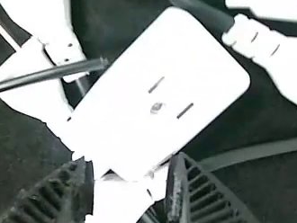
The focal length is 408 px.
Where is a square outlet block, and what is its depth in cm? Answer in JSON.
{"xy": [156, 100], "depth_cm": 11.3}
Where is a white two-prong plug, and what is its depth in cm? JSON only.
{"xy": [111, 216], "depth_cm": 13.0}
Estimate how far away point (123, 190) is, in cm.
12.8
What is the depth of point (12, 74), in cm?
12.8
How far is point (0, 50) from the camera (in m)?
0.14
